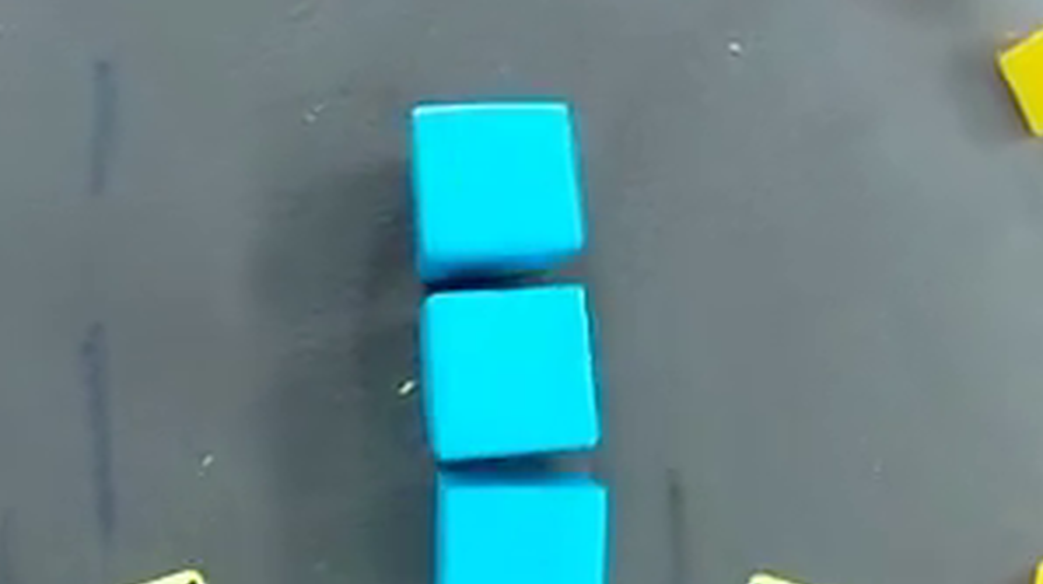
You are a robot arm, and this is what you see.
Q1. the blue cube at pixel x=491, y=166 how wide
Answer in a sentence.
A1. The true width of the blue cube at pixel x=491, y=166 is 31 millimeters.

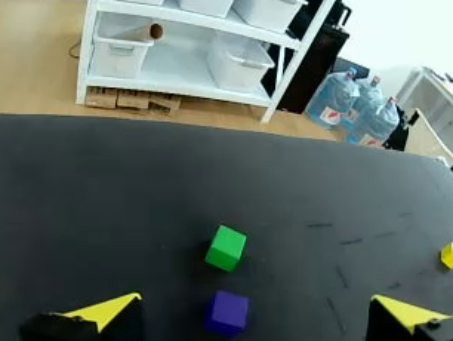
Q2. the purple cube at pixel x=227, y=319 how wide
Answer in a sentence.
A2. The true width of the purple cube at pixel x=227, y=319 is 35 millimeters.

